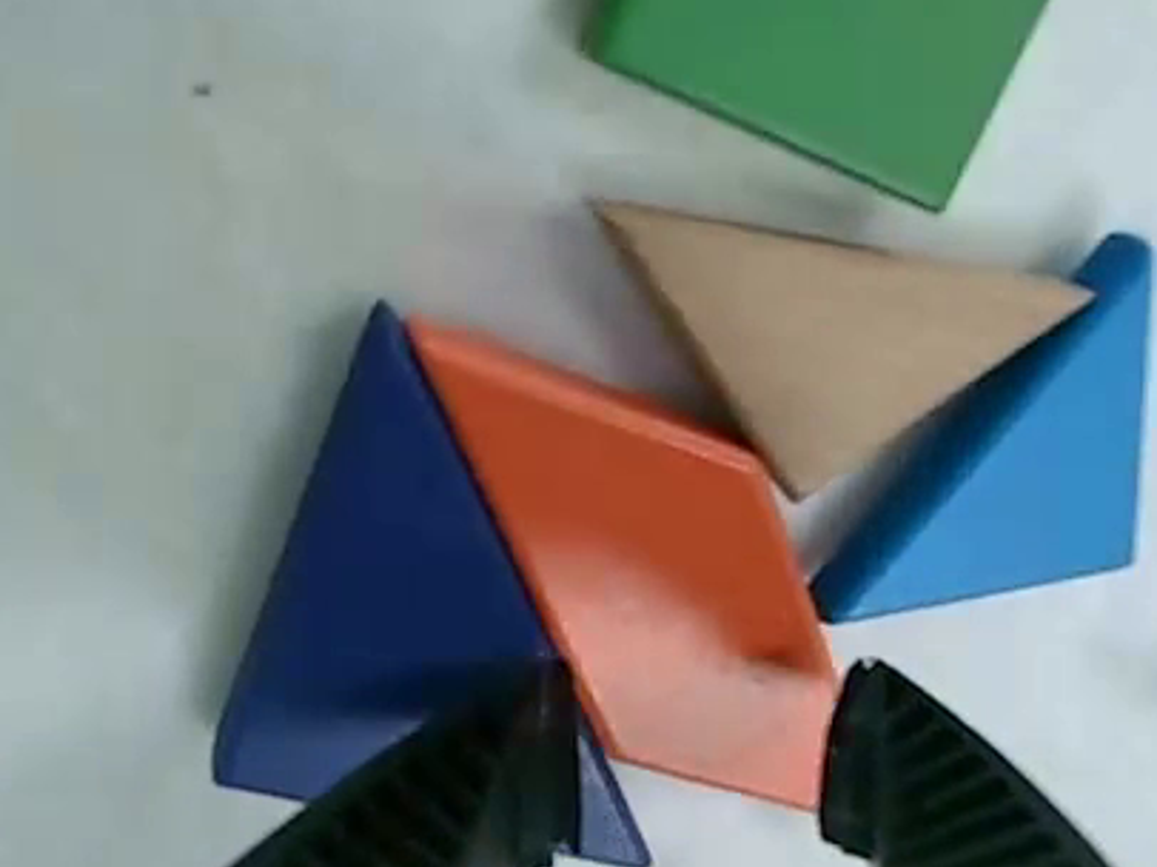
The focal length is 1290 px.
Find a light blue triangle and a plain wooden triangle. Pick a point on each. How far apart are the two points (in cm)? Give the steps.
Light blue triangle: pixel (1018, 477), depth ≈ 13.1 cm
Plain wooden triangle: pixel (847, 335), depth ≈ 11.9 cm
Difference in the image plane ≈ 2.3 cm
Depth difference = 13.1 - 11.9 = 1.2 cm
Straight-line distance = sqrt(difference in the image plane^2 + depth difference^2) = sqrt(2.3^2 + 1.2^2) = 2.6 cm
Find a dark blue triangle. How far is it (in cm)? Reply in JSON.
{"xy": [391, 608], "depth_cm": 12.2}
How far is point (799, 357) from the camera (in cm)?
11.8
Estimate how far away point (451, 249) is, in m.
0.122
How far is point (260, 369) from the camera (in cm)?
12.2
